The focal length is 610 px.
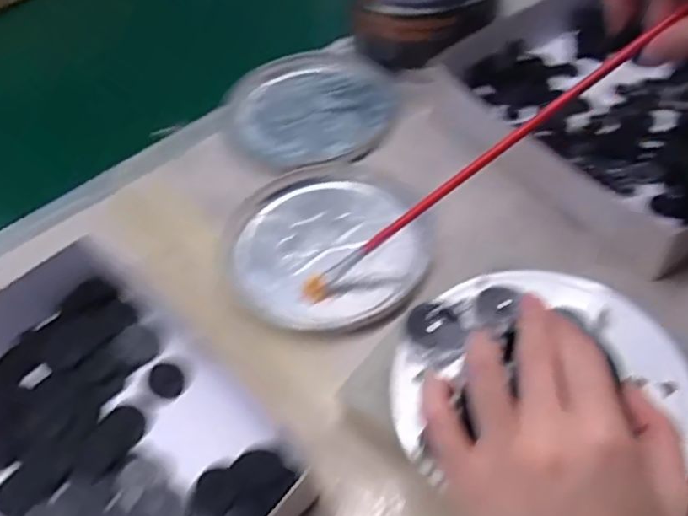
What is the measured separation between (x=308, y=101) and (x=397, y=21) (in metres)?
0.090

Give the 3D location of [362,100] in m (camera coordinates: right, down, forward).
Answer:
(0.013, -0.123, 0.475)

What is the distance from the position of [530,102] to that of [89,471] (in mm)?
381

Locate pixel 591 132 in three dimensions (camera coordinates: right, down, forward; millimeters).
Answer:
(169, -86, 425)

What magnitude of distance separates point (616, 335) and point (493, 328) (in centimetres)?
5.4

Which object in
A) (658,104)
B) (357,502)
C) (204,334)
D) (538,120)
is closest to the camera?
(357,502)

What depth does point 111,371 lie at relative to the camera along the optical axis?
13.54 inches

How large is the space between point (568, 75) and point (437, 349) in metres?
0.279

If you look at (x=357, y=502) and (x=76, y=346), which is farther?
(x=76, y=346)

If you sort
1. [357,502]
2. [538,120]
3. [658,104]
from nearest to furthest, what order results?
[357,502]
[538,120]
[658,104]

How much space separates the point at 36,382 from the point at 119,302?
0.064 metres

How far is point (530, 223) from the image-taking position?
0.368 m

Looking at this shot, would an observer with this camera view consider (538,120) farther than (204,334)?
No

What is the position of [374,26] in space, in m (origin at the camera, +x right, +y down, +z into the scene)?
(0.022, -0.173, 0.455)

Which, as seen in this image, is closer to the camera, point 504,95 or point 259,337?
point 259,337

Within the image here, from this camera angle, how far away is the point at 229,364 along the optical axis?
0.335 m

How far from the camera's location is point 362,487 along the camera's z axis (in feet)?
0.938

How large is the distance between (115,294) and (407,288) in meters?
0.178

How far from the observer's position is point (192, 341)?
0.348 metres

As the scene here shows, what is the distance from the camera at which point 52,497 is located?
0.981 feet

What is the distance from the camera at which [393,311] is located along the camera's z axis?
351mm

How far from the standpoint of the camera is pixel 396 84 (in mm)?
475

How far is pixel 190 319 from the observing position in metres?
0.357
